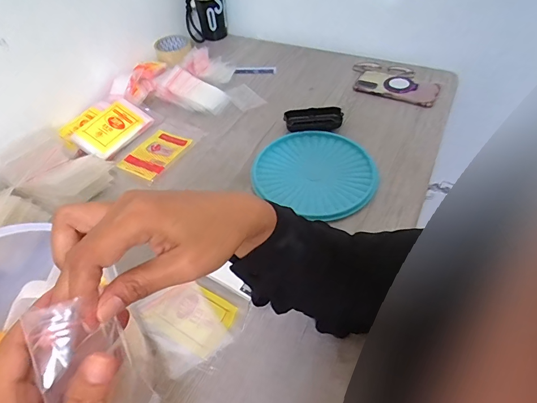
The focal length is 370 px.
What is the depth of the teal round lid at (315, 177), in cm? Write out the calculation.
Endpoints: (250, 176), (380, 177)
Actual size ≈ 22.0 cm
Size in the image = √((380 - 250)² + (177 - 176)²) = 130 px
Depth = focal length × actual size / size in the image = 370 × 22.0 / 130 = 62.6 cm
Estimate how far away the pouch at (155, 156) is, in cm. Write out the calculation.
Endpoints: (117, 166), (193, 140)
Actual size ≈ 14.9 cm
Size in the image = √((193 - 117)² + (166 - 140)²) = 80 px
Depth = focal length × actual size / size in the image = 370 × 14.9 / 80 = 68.9 cm
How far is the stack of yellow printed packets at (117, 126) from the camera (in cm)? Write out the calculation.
Endpoints: (84, 150), (139, 108)
Actual size ≈ 13.5 cm
Size in the image = √((139 - 84)² + (150 - 108)²) = 69 px
Depth = focal length × actual size / size in the image = 370 × 13.5 / 69 = 72.4 cm
